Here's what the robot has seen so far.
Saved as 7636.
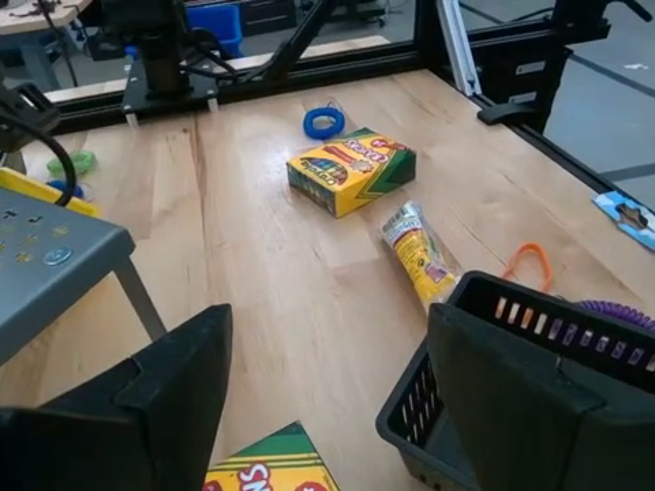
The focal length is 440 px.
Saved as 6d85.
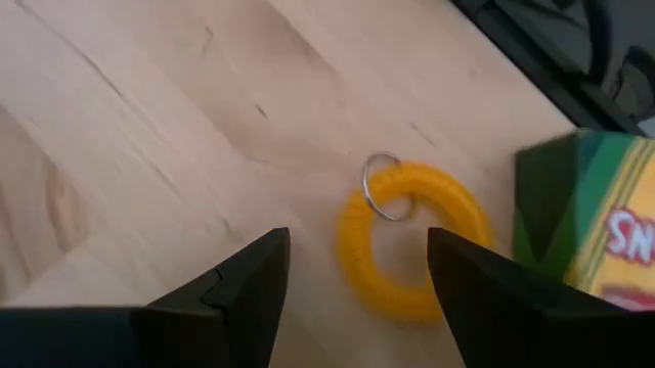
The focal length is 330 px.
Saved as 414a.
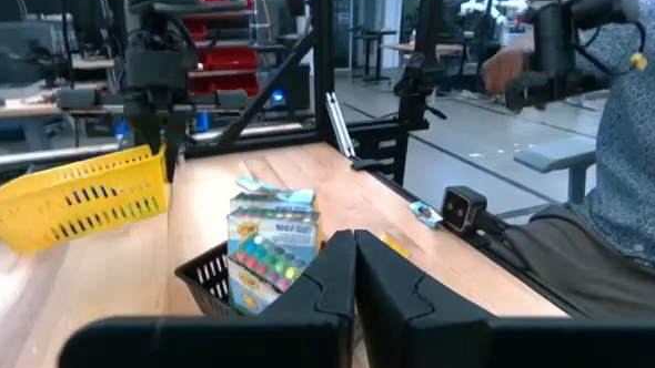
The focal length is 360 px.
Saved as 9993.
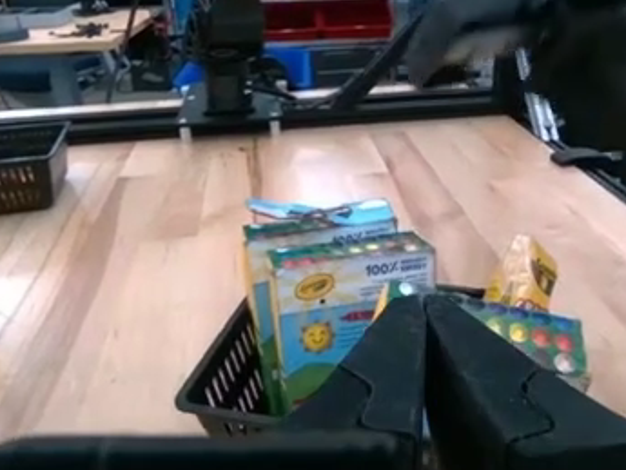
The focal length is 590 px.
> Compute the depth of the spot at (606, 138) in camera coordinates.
Approx. 0.27 m.
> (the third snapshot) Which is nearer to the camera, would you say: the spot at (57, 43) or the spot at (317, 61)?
The spot at (317, 61).
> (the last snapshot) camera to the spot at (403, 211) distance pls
Approx. 0.52 m.
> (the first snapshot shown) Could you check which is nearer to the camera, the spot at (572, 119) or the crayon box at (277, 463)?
The crayon box at (277, 463).
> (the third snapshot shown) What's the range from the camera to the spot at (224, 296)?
Approx. 0.33 m.
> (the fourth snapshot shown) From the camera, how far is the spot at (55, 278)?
Approx. 0.46 m.
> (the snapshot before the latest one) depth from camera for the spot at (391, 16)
Approx. 4.99 m.
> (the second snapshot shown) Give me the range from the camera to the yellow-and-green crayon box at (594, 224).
Approx. 0.09 m.
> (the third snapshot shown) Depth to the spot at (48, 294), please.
Approx. 0.35 m.
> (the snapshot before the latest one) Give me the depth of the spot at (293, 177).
Approx. 0.62 m.
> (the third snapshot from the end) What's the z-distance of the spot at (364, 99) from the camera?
Approx. 0.11 m.
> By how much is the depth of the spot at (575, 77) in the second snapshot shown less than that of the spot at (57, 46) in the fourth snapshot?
1.73 m.
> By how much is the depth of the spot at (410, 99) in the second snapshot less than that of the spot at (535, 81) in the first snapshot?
0.57 m.
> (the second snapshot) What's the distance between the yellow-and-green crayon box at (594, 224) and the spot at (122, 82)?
Approx. 0.15 m.
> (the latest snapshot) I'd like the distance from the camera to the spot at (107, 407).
Approx. 0.33 m.
